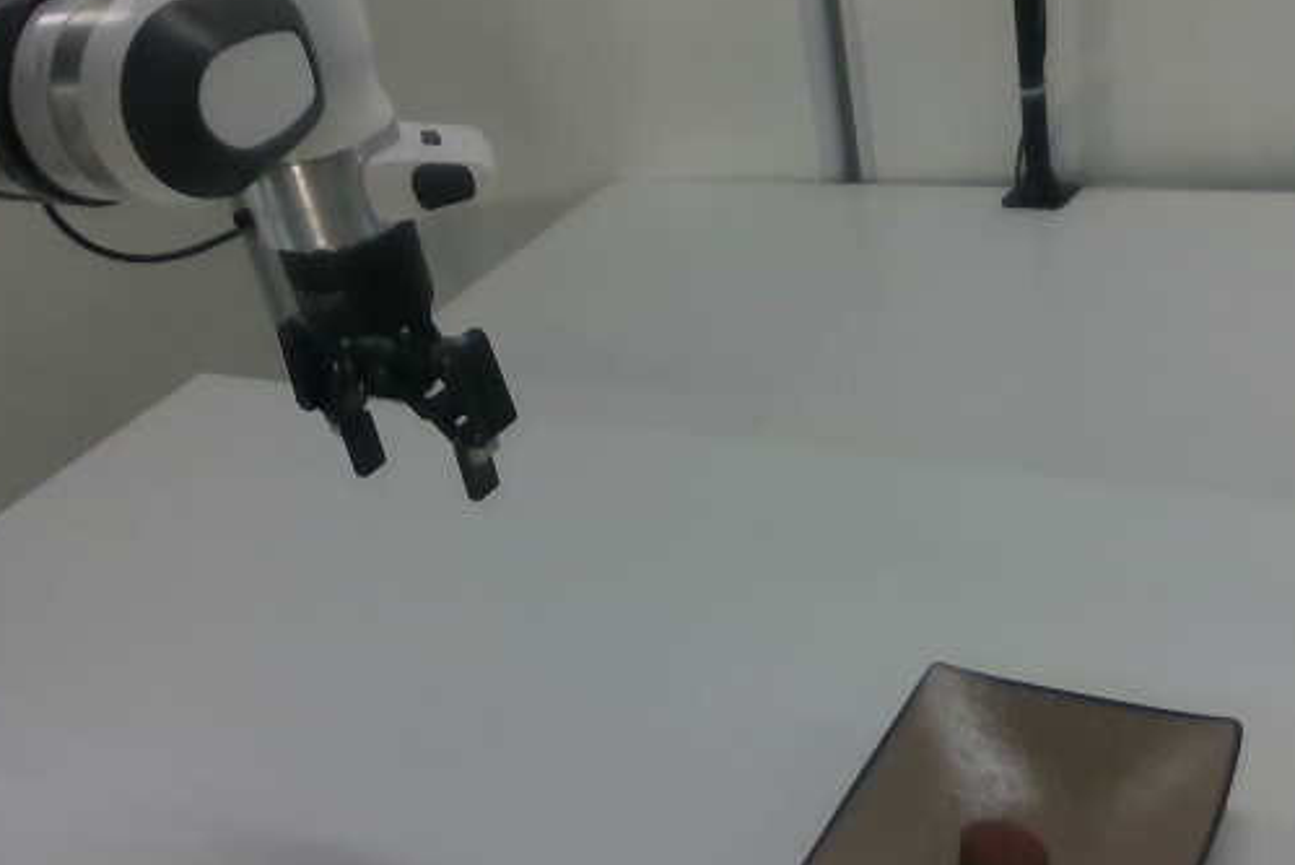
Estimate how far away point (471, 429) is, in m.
0.877
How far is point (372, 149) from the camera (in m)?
0.807
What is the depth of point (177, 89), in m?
0.691
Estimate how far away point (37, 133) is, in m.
0.718
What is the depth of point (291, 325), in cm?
91.6
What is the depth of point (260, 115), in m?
0.724
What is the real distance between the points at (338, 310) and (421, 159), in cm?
9.4
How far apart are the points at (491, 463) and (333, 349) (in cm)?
11.2
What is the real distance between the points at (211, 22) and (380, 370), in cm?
22.7
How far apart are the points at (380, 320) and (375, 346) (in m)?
0.036
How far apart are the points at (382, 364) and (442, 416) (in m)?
0.043
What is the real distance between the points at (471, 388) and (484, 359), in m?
0.019
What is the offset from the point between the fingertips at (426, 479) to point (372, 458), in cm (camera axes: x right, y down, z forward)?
-3.7, -1.3, 2.0
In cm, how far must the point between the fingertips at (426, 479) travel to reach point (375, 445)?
4.6
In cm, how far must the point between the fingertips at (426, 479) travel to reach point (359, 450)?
4.7
